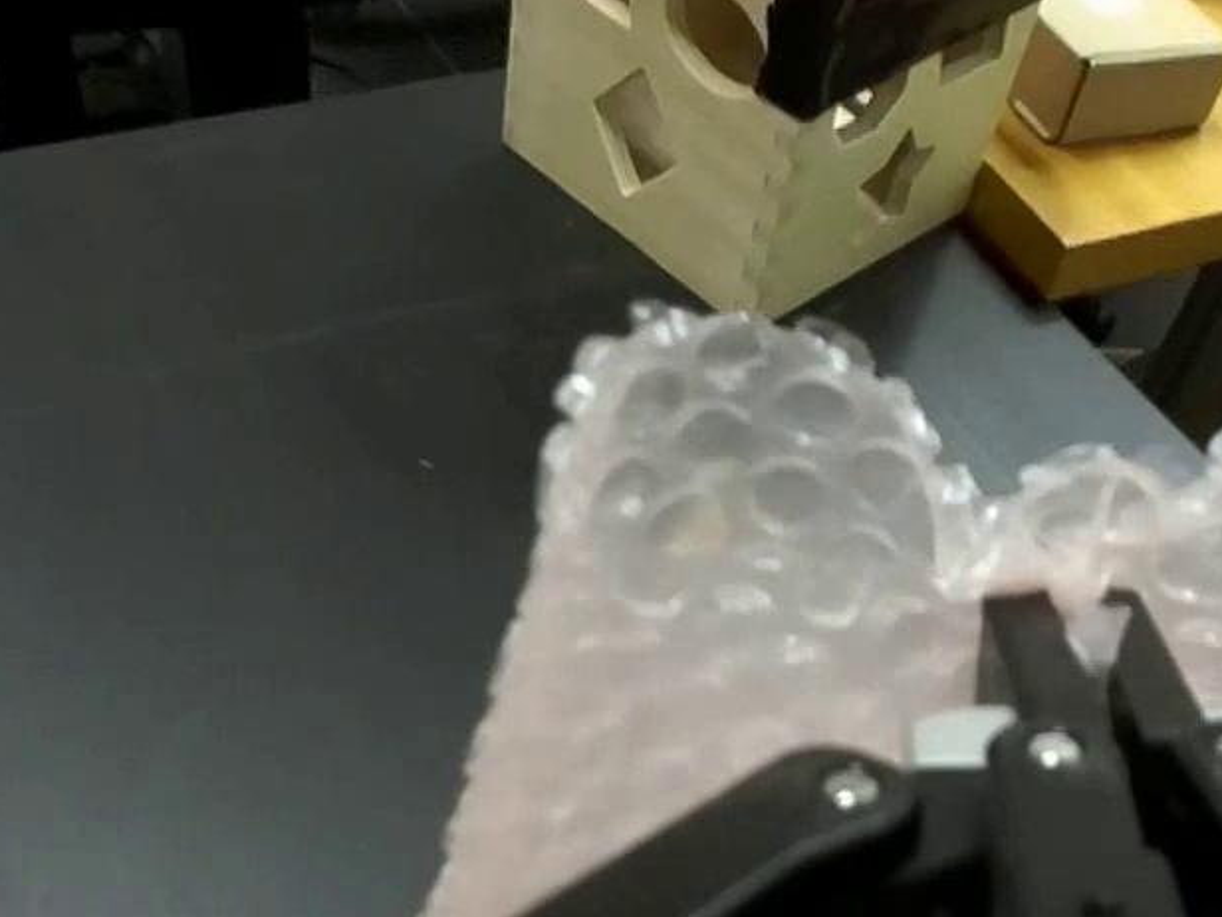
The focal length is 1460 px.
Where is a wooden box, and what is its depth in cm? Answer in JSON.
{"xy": [760, 70], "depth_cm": 47.9}
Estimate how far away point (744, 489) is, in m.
0.175
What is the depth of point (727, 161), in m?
0.509
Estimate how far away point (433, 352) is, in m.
0.497
